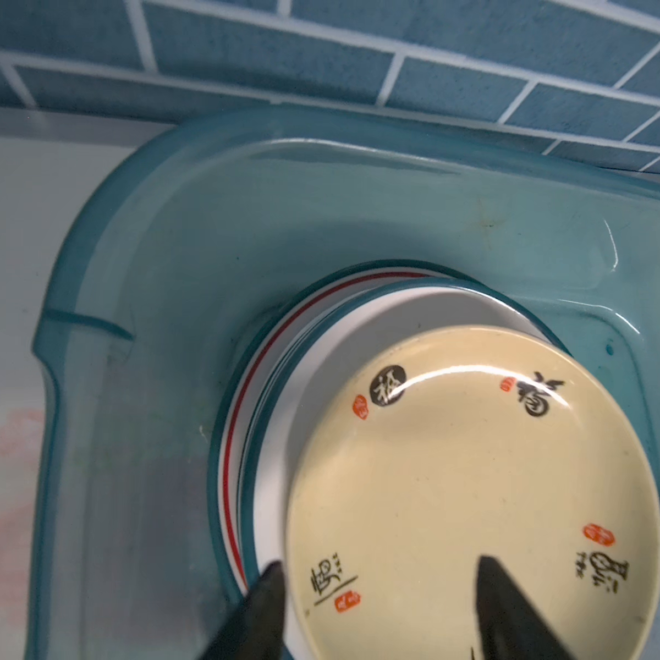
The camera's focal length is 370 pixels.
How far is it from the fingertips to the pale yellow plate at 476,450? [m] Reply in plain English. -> Around 0.084 meters to the pale yellow plate at 476,450.
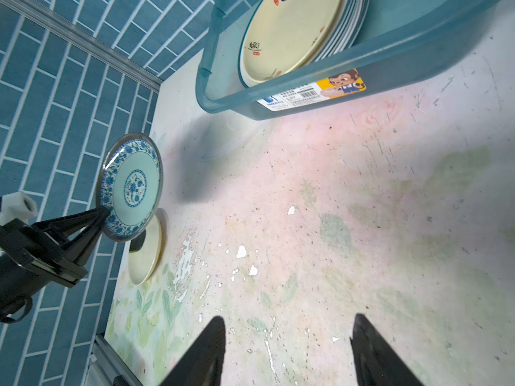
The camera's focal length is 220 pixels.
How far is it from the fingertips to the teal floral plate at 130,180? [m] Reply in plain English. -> Around 0.370 meters to the teal floral plate at 130,180.
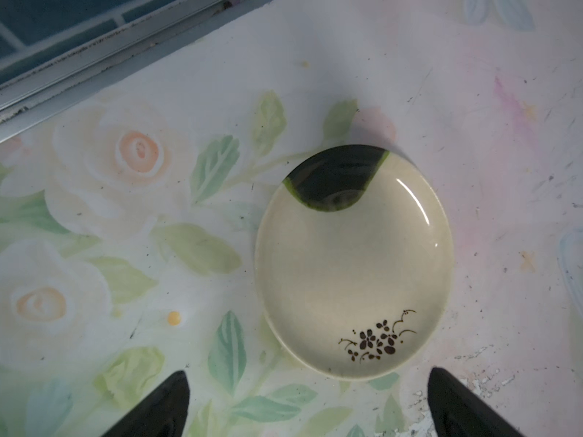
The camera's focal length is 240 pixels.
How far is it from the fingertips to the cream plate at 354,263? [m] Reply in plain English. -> Around 0.100 meters to the cream plate at 354,263.
